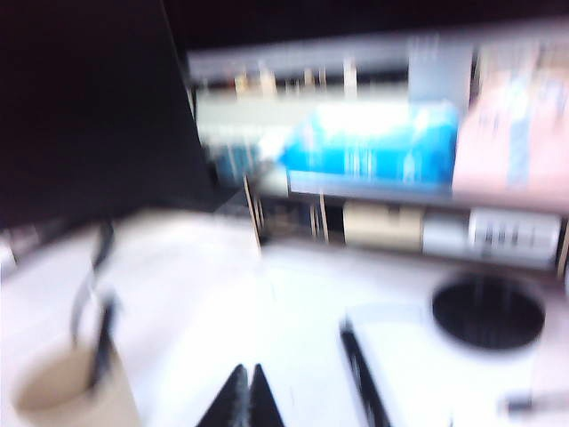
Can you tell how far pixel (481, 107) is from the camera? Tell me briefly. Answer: Roughly 41.1 cm from the viewpoint.
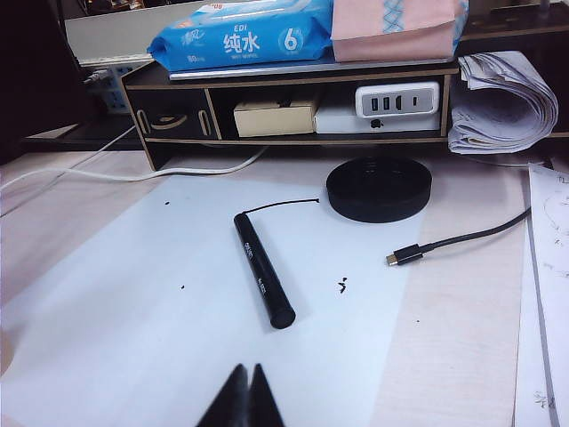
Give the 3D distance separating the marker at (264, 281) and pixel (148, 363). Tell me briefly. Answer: Around 9.5 cm.
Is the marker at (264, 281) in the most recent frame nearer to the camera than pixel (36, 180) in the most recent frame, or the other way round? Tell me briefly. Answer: That would be the marker at (264, 281) in the most recent frame.
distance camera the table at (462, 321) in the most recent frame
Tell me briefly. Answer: Its depth is about 26.5 cm.
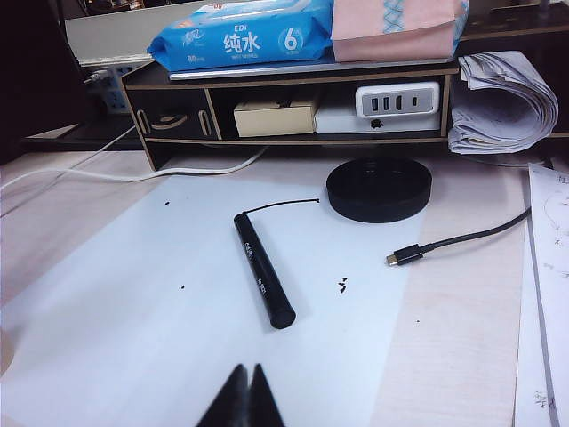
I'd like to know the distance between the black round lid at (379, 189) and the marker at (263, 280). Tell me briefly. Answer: Just about 15.3 cm.
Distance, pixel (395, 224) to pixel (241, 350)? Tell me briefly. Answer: 17.4 cm or so.
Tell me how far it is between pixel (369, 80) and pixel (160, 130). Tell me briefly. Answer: Close to 24.9 cm.
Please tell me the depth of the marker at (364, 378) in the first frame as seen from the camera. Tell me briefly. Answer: About 34.8 cm from the camera.
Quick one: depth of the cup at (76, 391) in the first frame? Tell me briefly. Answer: Maybe 32.6 cm.
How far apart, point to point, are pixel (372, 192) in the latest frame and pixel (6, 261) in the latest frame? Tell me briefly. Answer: approx 36.3 cm
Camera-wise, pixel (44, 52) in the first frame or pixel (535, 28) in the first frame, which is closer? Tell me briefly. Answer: Looks like pixel (535, 28) in the first frame.
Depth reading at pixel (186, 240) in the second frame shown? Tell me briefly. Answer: 38.6 cm, roughly.
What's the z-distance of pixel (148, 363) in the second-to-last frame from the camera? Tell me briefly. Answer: Roughly 27.3 cm from the viewpoint.
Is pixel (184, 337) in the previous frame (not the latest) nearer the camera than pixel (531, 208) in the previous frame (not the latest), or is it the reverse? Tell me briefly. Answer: Should be pixel (184, 337) in the previous frame (not the latest).
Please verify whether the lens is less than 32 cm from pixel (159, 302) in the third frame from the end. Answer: No
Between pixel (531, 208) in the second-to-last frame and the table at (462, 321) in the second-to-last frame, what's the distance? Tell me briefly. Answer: Approximately 14.2 cm.
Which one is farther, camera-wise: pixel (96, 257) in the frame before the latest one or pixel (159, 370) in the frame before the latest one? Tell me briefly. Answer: Pixel (96, 257) in the frame before the latest one sits farther back.
